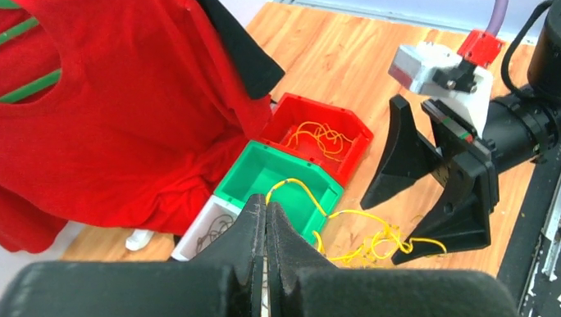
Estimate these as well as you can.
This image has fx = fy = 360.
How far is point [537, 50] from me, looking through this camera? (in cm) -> About 25.7 cm from the camera.
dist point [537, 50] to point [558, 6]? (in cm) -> ~3.0 cm
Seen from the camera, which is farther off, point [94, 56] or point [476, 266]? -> The more distant is point [476, 266].
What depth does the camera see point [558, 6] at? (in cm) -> About 24.0 cm from the camera.
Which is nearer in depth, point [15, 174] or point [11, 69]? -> Going with point [11, 69].
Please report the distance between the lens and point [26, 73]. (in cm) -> Point [26, 73] sits about 40.6 cm away.
